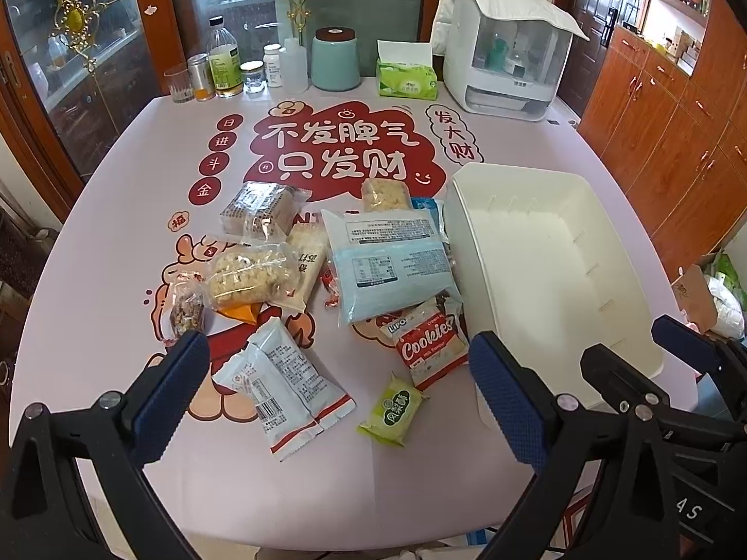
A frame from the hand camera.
With x counting up from the image's left edge, would assigning the white packet at (327, 403)'s x to the white appliance at (505, 41) by mistake give an x that is too small or too large? too small
A shout from the camera bounces off each object. Which of the white packet at (327, 403) or the white appliance at (505, 41) sends its echo back slower? the white appliance
Would choosing the white appliance at (505, 41) be an error if the request was for whichever of the white appliance at (505, 41) and the white packet at (327, 403) is further left in the image? yes
